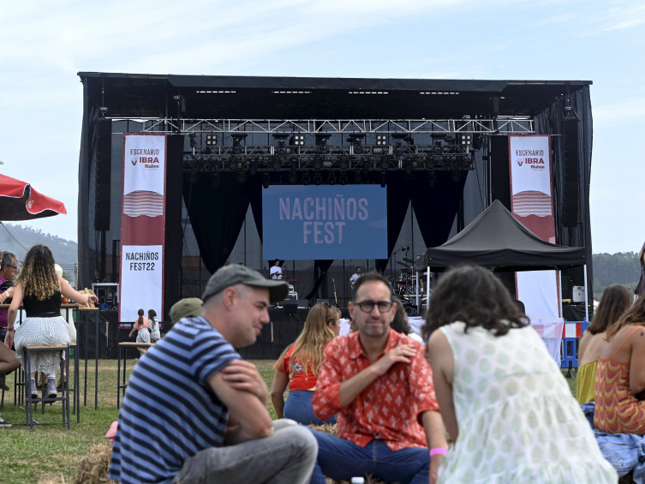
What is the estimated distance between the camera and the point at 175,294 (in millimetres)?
16526

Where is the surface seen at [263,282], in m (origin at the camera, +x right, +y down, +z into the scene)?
(-0.19, 0.13, 2.65)

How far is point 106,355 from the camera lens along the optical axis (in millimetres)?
16391

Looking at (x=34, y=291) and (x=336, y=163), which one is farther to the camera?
(x=336, y=163)

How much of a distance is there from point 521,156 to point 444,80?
2257 millimetres

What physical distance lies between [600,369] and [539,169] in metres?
13.4

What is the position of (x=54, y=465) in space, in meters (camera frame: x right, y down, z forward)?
(-1.65, 1.37, 5.10)

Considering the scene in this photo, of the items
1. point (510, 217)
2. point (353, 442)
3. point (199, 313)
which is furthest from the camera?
point (510, 217)

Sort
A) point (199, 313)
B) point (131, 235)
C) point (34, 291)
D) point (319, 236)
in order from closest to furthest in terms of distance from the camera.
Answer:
point (199, 313), point (34, 291), point (131, 235), point (319, 236)

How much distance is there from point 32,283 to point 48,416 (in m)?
1.41

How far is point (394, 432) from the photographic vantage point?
132 inches

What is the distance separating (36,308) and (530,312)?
1146 cm

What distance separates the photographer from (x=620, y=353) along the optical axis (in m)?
4.33

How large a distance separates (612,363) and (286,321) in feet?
39.2

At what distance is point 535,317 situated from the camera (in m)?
15.5

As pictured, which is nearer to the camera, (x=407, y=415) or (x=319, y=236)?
(x=407, y=415)

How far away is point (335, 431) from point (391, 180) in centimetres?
1613

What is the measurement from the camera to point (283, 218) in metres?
19.8

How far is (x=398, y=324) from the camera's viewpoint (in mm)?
5545

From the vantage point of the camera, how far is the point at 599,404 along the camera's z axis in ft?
14.9

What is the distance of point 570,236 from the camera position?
58.9 feet

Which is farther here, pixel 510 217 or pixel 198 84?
pixel 198 84

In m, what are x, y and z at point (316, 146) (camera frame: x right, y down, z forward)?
(-0.13, -2.08, 17.98)
